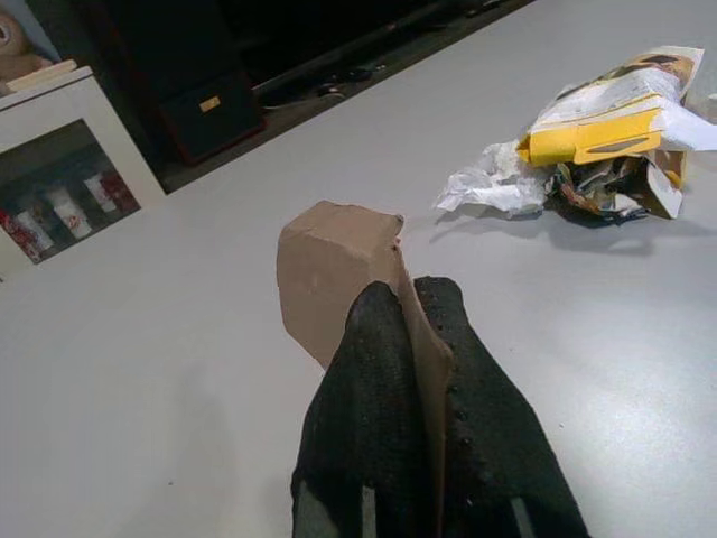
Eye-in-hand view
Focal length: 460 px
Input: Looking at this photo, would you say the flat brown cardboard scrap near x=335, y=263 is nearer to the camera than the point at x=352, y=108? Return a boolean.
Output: true
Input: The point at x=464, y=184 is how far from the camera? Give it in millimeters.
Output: 322mm
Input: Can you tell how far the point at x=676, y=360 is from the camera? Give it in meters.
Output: 0.191m
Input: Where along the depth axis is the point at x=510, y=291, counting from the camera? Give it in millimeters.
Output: 256mm
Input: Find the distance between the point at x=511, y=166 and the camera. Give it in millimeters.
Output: 327mm
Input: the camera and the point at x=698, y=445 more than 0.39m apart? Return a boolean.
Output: false
